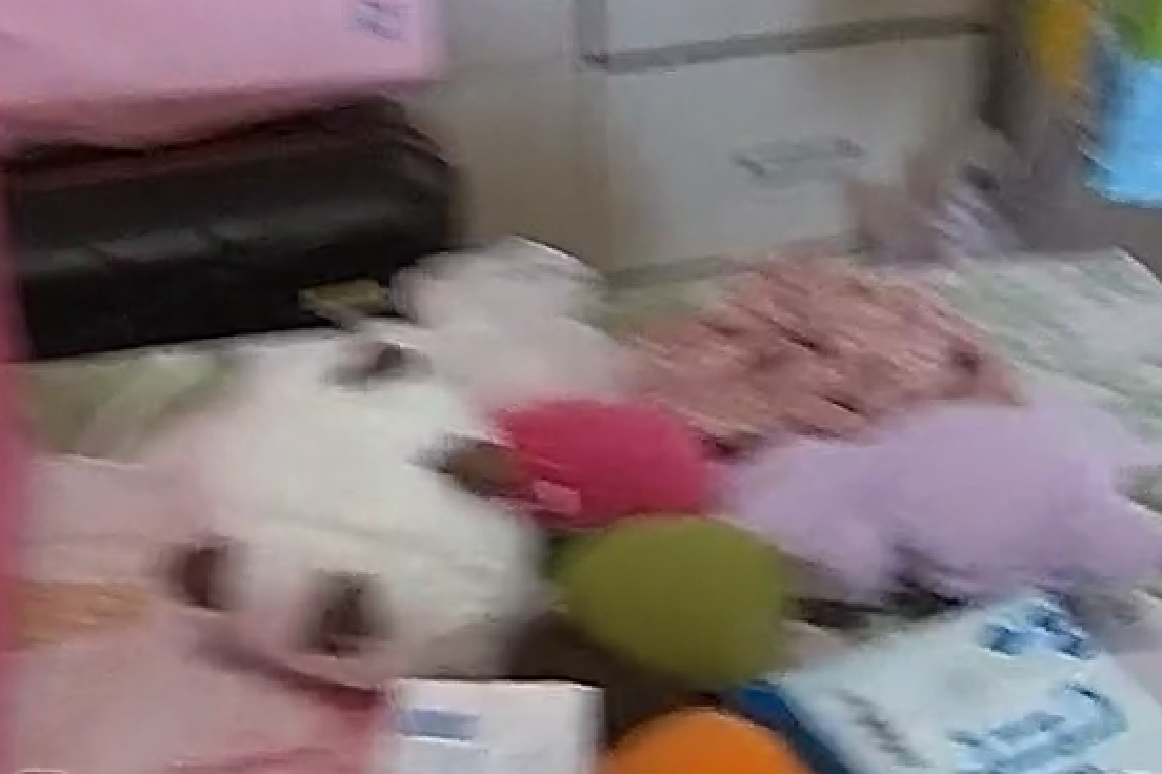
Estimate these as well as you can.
Would a block dropped immediately to the image-left of the white panda plush at column 350, row 518 crowd the space between the white panda plush at column 350, row 518 and the purple plush at column 960, row 497? No.
If the black case at column 224, row 213 were pushed sideways toward the image's middle, would it go left or right? Right.
